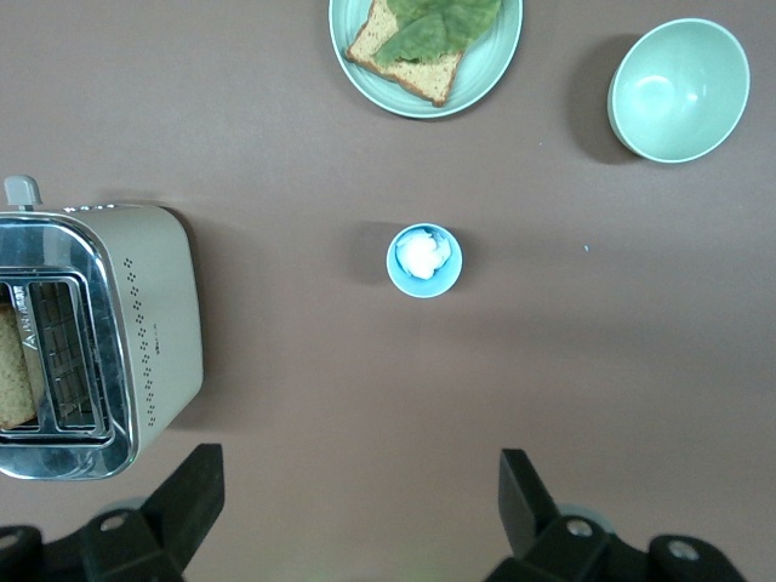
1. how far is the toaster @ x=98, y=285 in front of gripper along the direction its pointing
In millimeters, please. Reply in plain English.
About 238 millimeters.
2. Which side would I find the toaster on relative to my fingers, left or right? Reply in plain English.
Left, that's it.
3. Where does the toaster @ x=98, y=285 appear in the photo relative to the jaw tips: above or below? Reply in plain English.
In the photo, the toaster @ x=98, y=285 is above the jaw tips.
